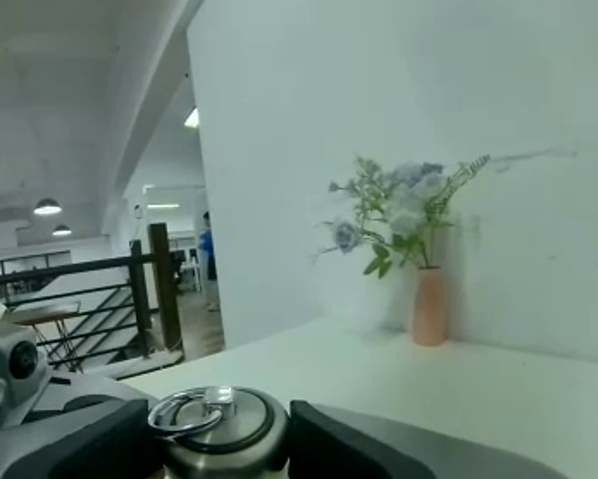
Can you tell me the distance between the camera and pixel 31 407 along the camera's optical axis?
0.190 feet

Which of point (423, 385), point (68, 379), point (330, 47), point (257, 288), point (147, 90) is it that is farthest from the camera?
point (147, 90)

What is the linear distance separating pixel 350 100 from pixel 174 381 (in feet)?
2.104

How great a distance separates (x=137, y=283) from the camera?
73.83 inches

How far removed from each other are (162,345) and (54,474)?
7.856 feet

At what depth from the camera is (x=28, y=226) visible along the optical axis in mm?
3071

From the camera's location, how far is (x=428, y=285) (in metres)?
0.442

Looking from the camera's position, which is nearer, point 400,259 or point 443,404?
point 443,404

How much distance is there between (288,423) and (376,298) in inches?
19.46

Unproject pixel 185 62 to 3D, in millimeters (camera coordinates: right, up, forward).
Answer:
(-615, 1116, 1367)

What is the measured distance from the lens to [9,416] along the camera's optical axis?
0.044 meters

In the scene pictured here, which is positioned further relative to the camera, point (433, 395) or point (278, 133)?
point (278, 133)

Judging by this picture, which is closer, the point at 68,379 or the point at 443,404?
the point at 68,379

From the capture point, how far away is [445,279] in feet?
1.495

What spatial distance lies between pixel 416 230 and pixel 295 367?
0.269 metres

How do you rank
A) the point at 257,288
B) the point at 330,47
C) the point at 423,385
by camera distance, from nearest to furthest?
1. the point at 423,385
2. the point at 330,47
3. the point at 257,288

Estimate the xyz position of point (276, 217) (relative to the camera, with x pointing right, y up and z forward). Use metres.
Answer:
(-0.064, 0.064, 0.774)

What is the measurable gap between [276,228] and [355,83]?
425mm

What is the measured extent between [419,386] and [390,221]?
0.753ft

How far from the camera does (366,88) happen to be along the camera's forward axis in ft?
1.753

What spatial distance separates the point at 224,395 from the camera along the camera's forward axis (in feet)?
0.308

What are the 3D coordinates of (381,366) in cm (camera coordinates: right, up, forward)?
(13.5, -18.7, 38.2)

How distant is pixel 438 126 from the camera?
448 millimetres
